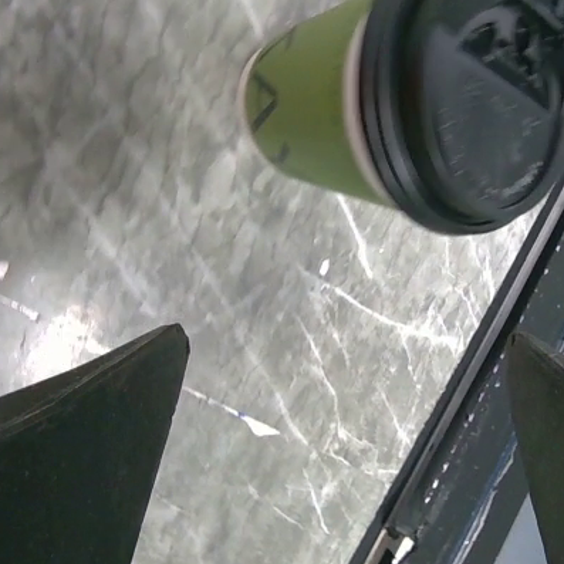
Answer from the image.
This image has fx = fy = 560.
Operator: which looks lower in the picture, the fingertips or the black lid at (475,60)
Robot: the fingertips
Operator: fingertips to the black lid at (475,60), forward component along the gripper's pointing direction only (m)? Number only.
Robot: 0.064
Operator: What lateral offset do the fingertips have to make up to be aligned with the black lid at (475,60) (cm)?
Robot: 3.6 to the right
